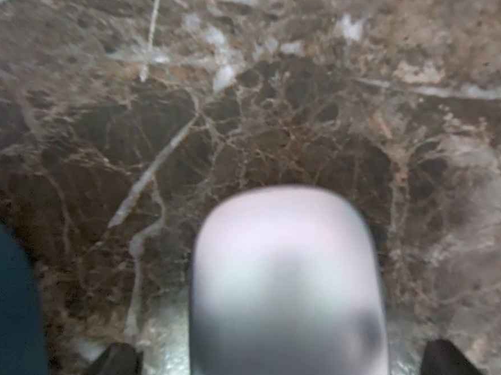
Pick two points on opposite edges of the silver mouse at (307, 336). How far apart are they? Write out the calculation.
Real span: about 5.5 cm
Edges: (189, 341), (386, 334)
Apparent span = sqrt((386 - 189)^2 + (341 - 334)^2) = 197 px
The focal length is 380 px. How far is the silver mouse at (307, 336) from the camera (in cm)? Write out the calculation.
Distance from the camera = focal length * real span / apparent span = 380 * 5.5 / 197 = 10.6 cm
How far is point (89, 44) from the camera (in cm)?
12.6
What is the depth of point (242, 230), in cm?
11.1
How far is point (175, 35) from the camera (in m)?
0.125
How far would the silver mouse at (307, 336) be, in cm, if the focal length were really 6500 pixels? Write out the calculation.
Distance from the camera = focal length * real span / apparent span = 6500 * 5.5 / 197 = 181.5 cm
